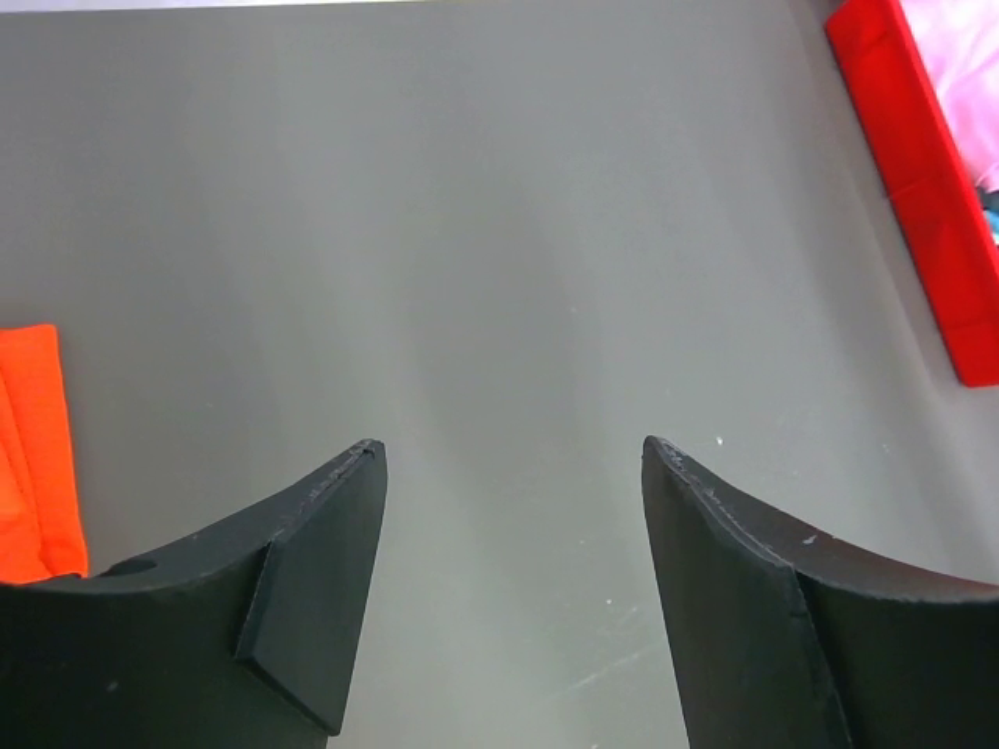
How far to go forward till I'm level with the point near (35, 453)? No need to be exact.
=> About 9 centimeters
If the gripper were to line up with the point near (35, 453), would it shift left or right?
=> Left
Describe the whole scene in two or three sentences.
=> Two dark gripper fingers reach in from the bottom over a mostly empty grey surface. A piece of bright orange fabric lies at the left edge, and a red container holding something pink is partly visible in the top right corner.
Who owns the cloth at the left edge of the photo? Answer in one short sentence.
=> I can't tell who owns it from the photo.
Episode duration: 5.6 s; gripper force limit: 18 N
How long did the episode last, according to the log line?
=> 5.6 s
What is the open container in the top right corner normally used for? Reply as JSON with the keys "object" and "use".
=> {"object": "red container", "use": "holding or storing items"}
